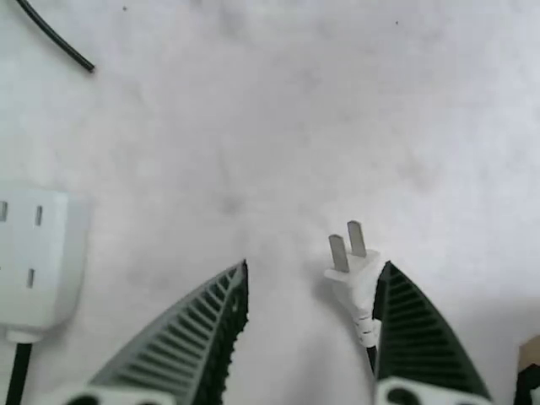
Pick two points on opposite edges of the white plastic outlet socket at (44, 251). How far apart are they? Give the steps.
Physical span ≈ 5.8 cm
Endpoints: (44, 189), (44, 332)
Apparent span = 332 - 189 = 143 px
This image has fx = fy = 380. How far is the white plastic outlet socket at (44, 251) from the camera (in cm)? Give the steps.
Distance from the camera = focal length · physical span / apparent span = 380 · 5.8 / 143 = 15.4 cm
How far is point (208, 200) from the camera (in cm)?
16.5
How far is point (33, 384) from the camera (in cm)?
16.6
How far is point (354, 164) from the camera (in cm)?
16.7
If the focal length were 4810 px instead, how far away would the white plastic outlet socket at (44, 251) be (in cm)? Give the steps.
Distance from the camera = focal length · physical span / apparent span = 4810 · 5.8 / 143 = 195.1 cm
